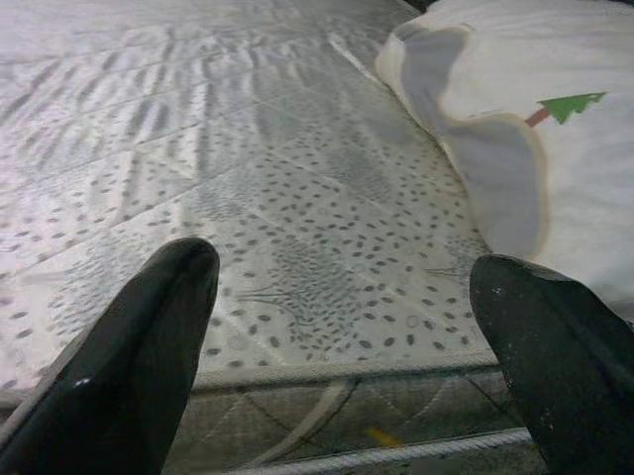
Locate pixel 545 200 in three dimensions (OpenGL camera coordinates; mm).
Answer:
(163, 26, -290)

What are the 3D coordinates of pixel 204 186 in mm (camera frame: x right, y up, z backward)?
(-111, 48, -386)

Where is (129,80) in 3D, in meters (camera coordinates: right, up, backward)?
(-0.266, 0.217, -0.558)

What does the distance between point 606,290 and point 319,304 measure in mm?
181

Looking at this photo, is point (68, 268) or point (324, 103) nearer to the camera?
point (68, 268)

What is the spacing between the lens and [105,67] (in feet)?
1.913

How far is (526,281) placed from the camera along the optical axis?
0.081 meters

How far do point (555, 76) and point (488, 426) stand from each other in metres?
0.279

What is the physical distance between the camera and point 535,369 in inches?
2.97

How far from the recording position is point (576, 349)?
2.55 inches

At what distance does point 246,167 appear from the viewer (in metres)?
0.419

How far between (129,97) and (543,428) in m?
0.570

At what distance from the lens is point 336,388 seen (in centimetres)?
25.3

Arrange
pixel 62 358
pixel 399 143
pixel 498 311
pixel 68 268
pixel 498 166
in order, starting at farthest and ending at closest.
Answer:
pixel 399 143, pixel 498 166, pixel 68 268, pixel 498 311, pixel 62 358

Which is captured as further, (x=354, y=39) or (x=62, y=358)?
(x=354, y=39)

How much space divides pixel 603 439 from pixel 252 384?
0.210 meters

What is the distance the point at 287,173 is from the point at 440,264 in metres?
0.180

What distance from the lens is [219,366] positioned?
0.811 ft

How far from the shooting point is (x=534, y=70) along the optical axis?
345mm

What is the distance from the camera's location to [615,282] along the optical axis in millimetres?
238

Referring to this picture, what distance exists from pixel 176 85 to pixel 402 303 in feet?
1.494

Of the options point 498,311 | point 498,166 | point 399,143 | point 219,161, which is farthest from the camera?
point 399,143
